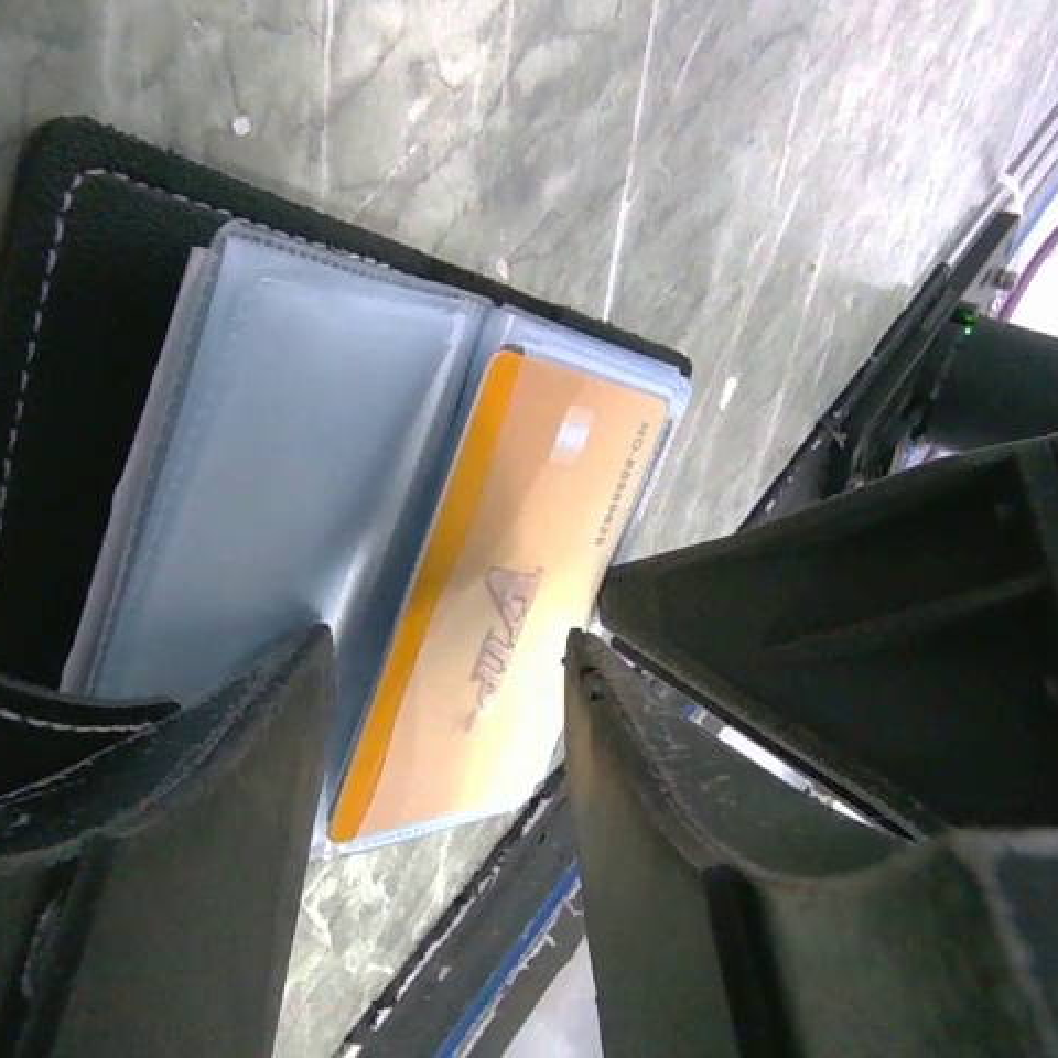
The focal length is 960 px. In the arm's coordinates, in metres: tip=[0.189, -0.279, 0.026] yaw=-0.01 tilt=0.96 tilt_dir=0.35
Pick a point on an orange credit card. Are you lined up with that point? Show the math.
Orange credit card: at (563, 430)
Spot straight below the gripper: (421, 635)
Gap right in the image ≈ 0.033 m
Gap up in the image ≈ 0.024 m
Image right, in the arm's axes = (cos(yaw), sin(yaw)) = (cos(-0.01), sin(-0.01)) = (1.000, -0.010)
Image up, in the arm's axes = (-sin(yaw), cos(yaw)) = (0.010, 1.000)
Move = gap right × image right + gap up × image up = 0.033 × (1.000, -0.010) + 0.024 × (0.010, 1.000) = (0.033, 0.024) m
New position = tip + move = (0.189, -0.279) + (0.033, 0.024) = (0.222, -0.255) m
Distance to move = √(0.033² + 0.024²) = 0.041 m
Lined up (within 0.02 m)? 0.041 ≥ 0.02, so no
